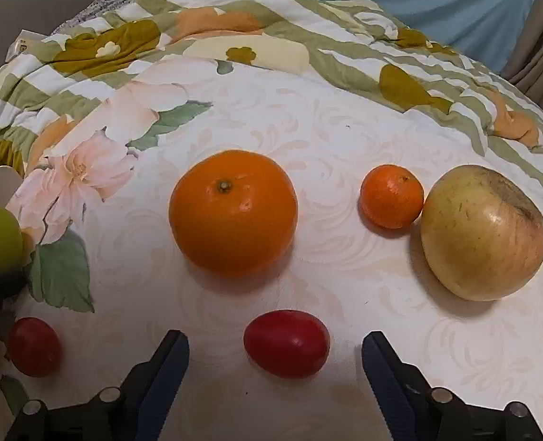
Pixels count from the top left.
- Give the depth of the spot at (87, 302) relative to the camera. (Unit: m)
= 0.13
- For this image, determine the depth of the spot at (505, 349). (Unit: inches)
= 5
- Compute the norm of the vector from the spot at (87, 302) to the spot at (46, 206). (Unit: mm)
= 90
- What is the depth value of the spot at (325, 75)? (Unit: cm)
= 57
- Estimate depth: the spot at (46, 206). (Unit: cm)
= 16
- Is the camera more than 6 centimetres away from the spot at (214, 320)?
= yes
